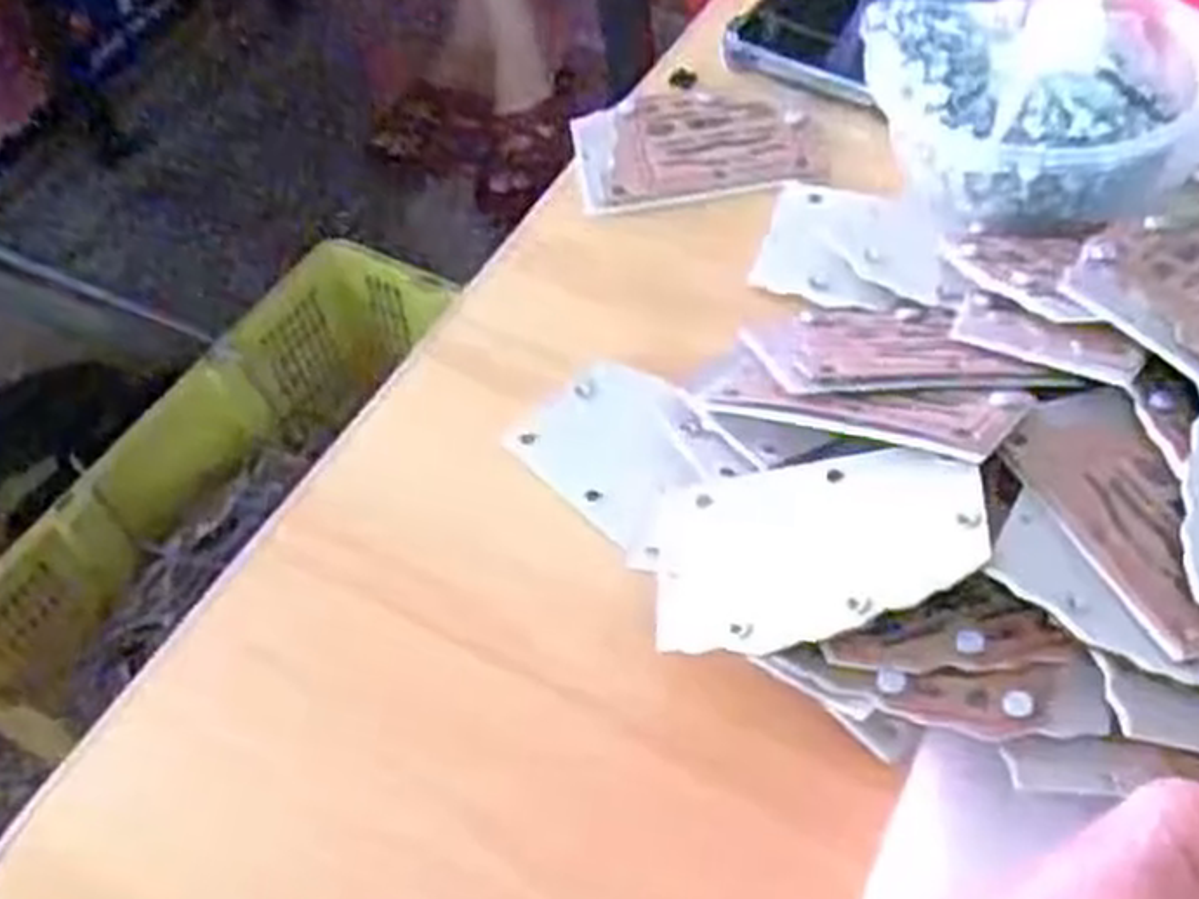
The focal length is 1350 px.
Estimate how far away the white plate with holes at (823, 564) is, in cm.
34.5
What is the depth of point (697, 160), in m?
0.49
